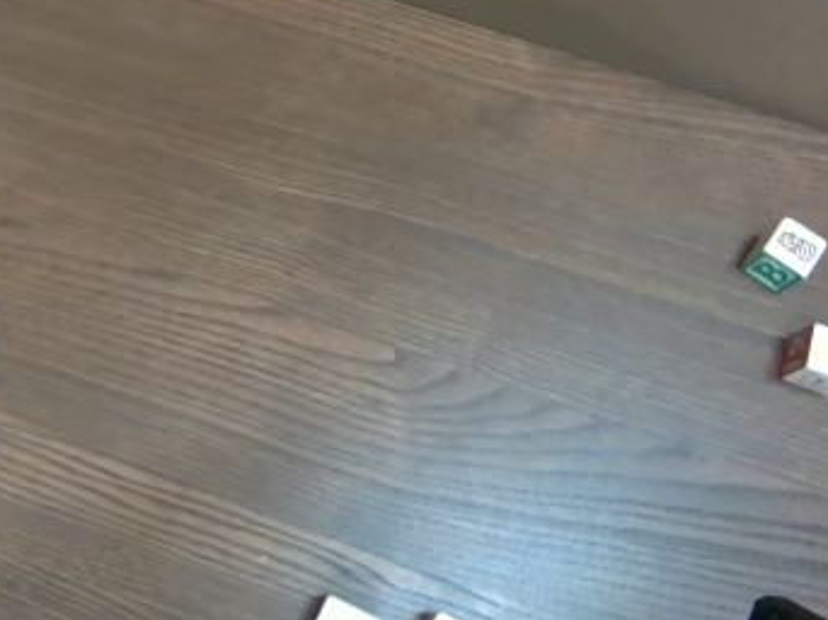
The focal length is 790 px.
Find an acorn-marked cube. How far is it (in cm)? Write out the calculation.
Location: (783, 260)
Edges: (765, 283), (804, 225)
Apparent span = √((804 − 765)² + (283 − 225)²) = 70 px
Physical span ≈ 4.1 cm
Distance from the camera = focal length × physical span / apparent span = 790 × 4.1 / 70 = 46.3 cm
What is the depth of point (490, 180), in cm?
52.3
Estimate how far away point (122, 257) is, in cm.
50.2
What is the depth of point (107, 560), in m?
0.446
